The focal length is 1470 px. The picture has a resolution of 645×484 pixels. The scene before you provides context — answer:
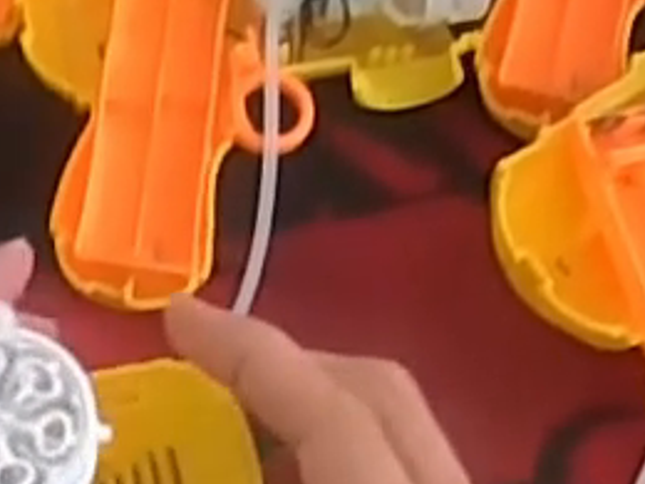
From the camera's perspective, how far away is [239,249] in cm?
40.1

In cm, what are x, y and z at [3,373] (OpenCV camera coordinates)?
(-5.6, 2.3, 25.8)

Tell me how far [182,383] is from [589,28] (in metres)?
0.20

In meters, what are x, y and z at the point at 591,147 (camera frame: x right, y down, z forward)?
(0.071, -0.025, 0.397)

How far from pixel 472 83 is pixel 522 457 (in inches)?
4.36

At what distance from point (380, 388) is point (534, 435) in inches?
4.33

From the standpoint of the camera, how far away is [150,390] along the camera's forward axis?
305 millimetres

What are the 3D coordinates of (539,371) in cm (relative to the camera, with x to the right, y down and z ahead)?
(5.8, 3.5, 40.6)

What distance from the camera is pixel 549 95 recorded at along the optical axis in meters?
0.43

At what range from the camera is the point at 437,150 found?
434mm

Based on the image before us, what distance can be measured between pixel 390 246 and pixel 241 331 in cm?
14.6

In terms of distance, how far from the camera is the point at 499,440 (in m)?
0.40

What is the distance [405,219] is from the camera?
431 millimetres

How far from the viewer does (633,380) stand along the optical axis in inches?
15.55

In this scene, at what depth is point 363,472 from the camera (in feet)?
0.90

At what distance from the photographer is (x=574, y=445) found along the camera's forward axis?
0.39 metres
